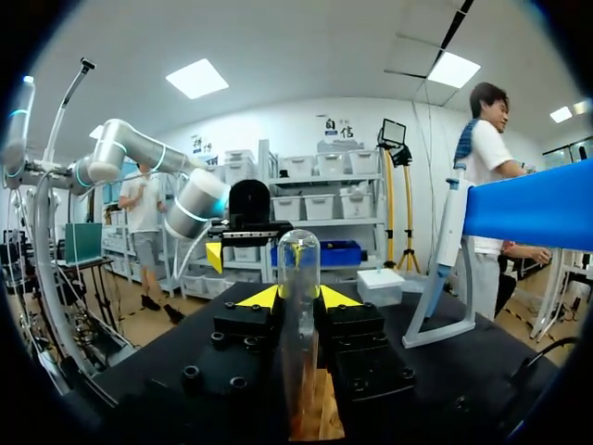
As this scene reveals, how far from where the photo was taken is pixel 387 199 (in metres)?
1.677

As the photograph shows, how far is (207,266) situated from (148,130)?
2.637 m

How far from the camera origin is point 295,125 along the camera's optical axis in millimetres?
2384

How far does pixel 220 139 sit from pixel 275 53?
1.513 meters

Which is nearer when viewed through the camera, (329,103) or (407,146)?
(407,146)

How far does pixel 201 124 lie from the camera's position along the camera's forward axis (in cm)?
259.0

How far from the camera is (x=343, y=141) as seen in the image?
7.532 ft

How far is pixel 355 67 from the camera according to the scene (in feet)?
5.450

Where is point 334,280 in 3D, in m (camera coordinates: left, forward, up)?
(-0.366, 2.043, -0.689)

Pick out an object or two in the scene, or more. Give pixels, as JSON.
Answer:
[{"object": "rack", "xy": [319, 414]}, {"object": "clear glass test tube", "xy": [298, 263]}]

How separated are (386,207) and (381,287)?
1.401 meters

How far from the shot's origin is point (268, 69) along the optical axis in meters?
1.712

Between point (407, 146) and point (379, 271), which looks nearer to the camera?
point (379, 271)

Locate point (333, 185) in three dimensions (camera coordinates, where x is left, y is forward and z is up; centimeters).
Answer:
(-38.1, 225.7, 36.9)

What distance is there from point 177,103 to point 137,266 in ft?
8.260

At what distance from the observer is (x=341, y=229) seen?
7.607 ft

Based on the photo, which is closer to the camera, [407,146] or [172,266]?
[407,146]

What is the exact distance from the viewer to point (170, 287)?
2.037 meters
